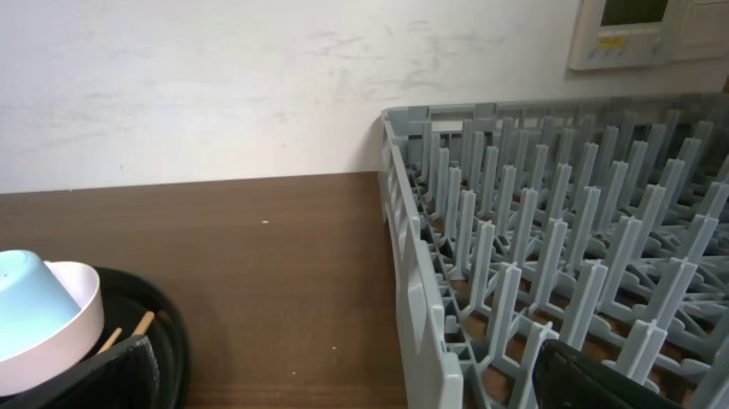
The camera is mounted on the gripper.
So is the cup left of the fingers, or right of them? -> Left, that's it.
Suppose you drive the end effector forward by 400 millimeters. Would you still come up short of the cup? -> No.
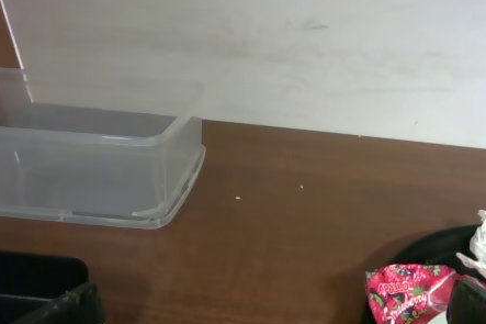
So is the red wrapper left of the fingers, or right of them? -> Right, that's it.
Suppose you drive the end effector forward by 200 millimeters. Would you still come up short of the red wrapper? -> No.
